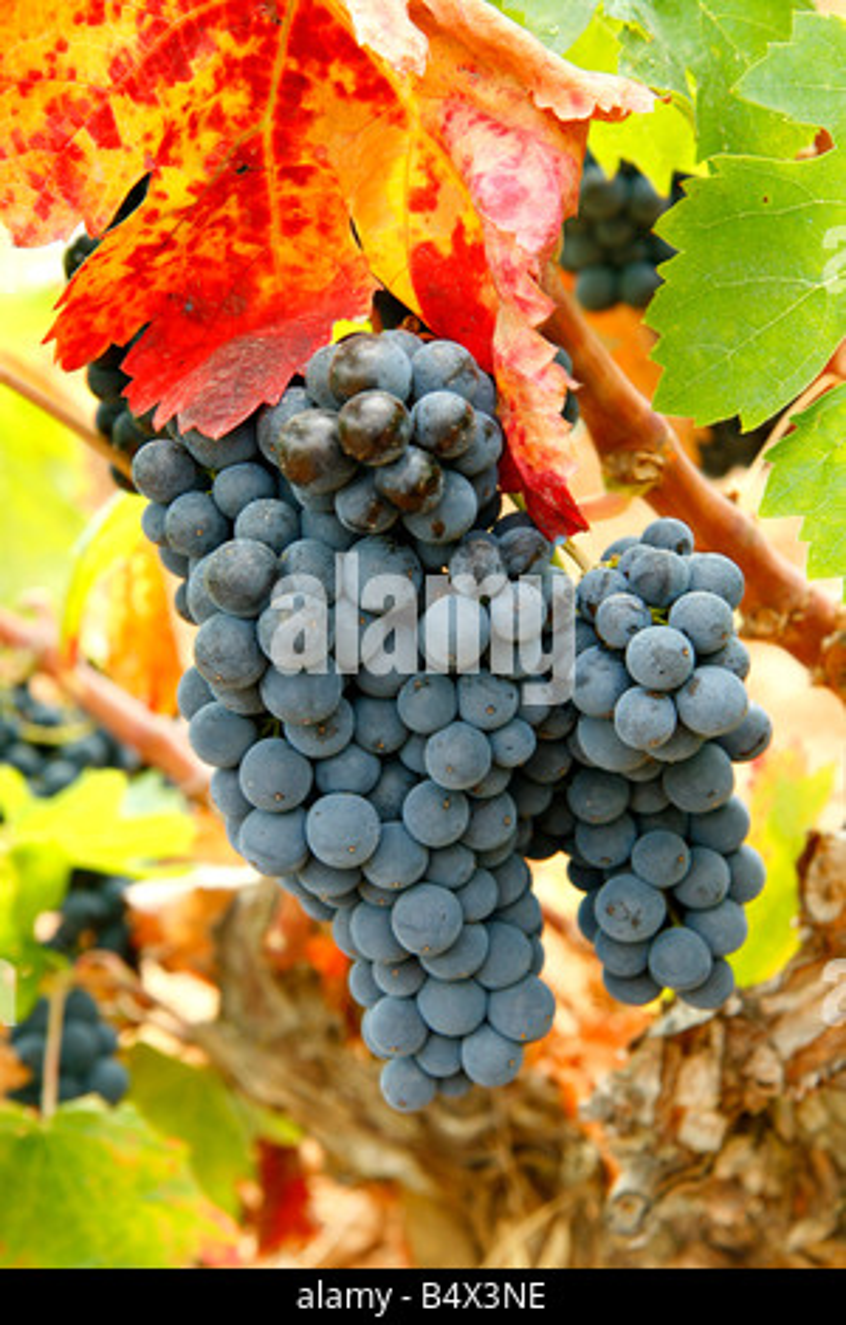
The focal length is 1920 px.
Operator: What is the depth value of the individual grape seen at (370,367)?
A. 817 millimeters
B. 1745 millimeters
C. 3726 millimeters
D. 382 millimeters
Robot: D. 382 millimeters
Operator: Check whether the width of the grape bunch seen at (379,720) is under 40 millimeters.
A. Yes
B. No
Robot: B. No
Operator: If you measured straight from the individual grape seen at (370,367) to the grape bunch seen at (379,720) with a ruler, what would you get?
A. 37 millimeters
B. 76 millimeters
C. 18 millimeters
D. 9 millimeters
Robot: B. 76 millimeters
